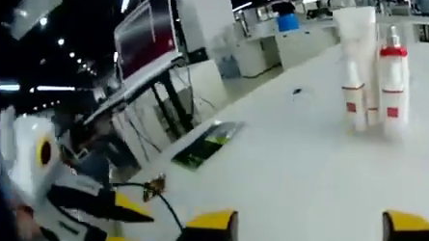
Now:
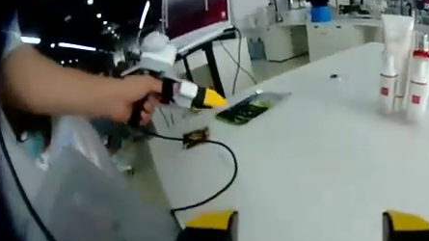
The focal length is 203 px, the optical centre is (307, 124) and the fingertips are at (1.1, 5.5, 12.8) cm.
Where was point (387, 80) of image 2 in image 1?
[351, 93]
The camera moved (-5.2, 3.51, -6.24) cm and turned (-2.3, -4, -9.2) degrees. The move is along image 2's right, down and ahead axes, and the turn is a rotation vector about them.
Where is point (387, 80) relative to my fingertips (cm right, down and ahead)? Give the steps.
Same point in image 1: (351, 93)
Lens distortion: too large to triangulate
Depth by eye ≈ 32.7 cm
Right of the camera ≈ 13.7 cm
Down from the camera ≈ -7.6 cm
From the fingertips = (right, down, depth) - fingertips = (13.7, -7.6, 32.7) - (1.1, 5.5, 12.8) = (12.6, -13.1, 19.9) cm
Is that point where the fingertips would close? no
